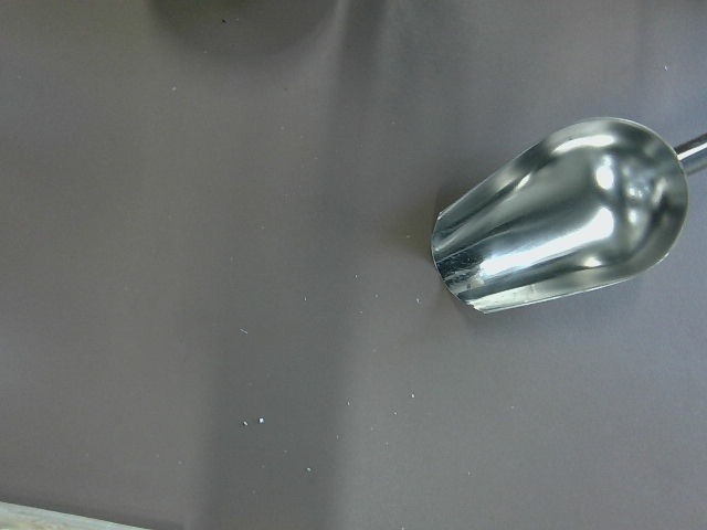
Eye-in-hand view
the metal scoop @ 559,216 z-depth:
31 cm.
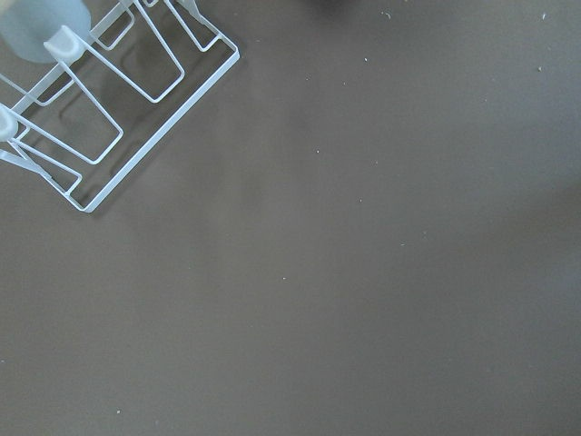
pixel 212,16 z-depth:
45 cm.
